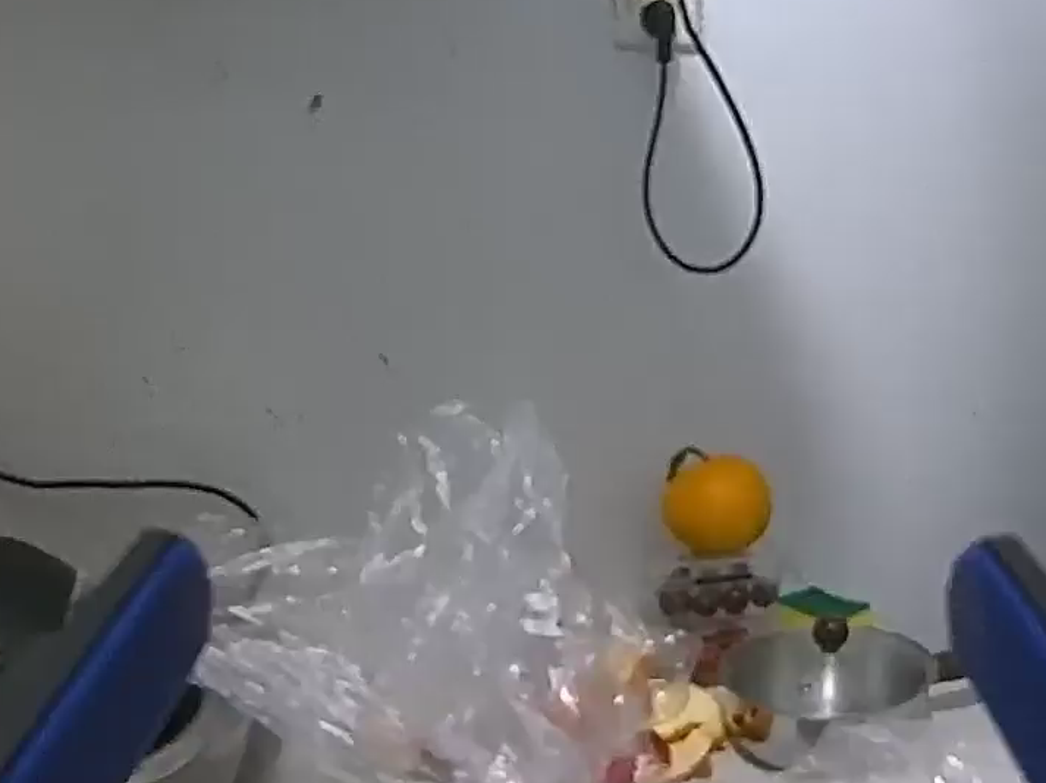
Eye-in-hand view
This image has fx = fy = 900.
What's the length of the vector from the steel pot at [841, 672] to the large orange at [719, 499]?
Approximately 18.3 cm.
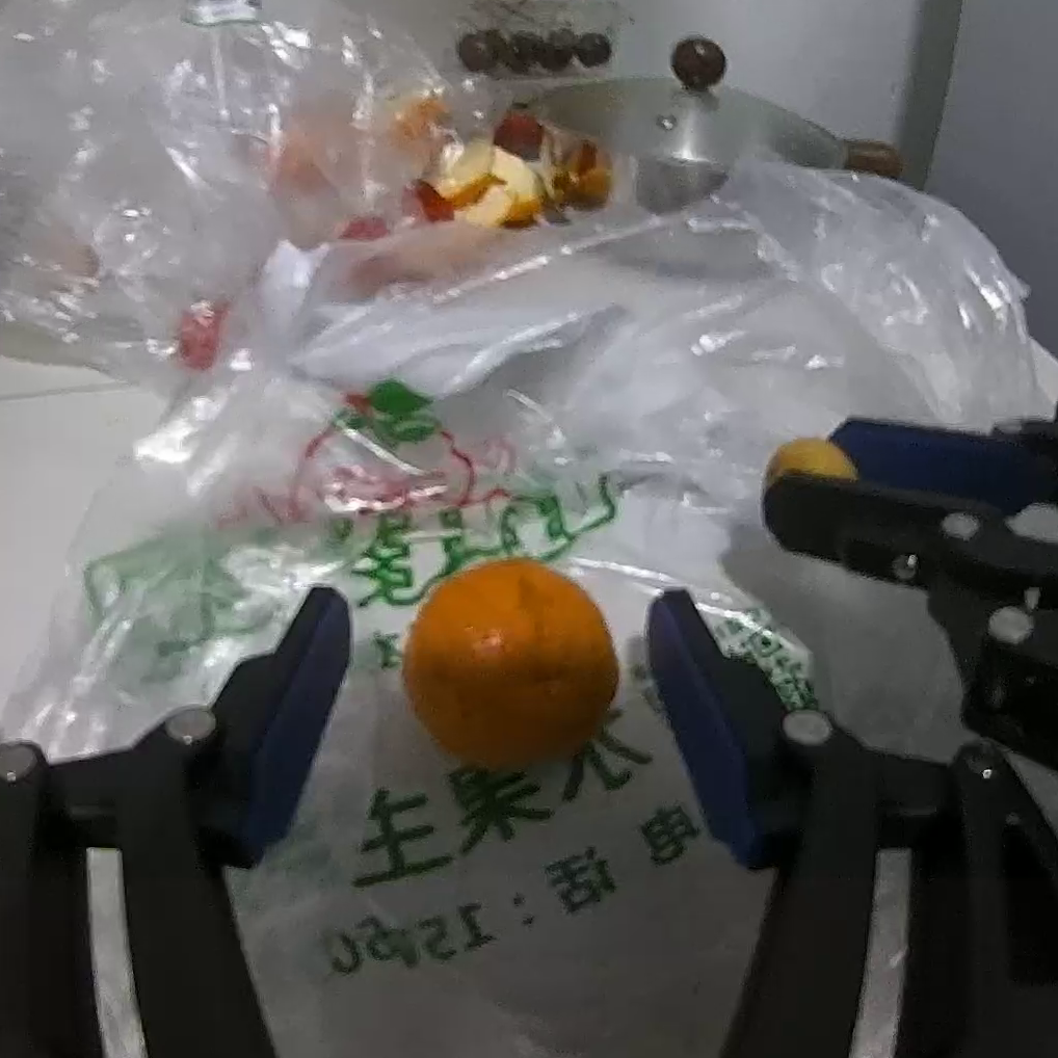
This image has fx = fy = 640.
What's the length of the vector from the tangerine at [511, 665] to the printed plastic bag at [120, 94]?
Approximately 23.2 cm.
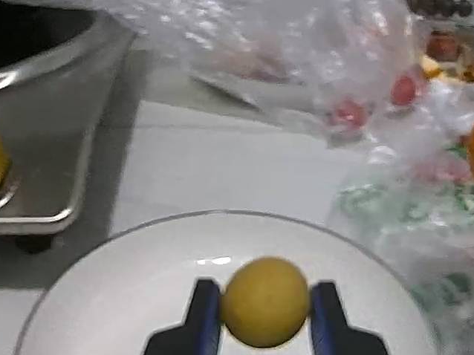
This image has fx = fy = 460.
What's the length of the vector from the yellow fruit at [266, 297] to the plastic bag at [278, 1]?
Approximately 28.4 cm.
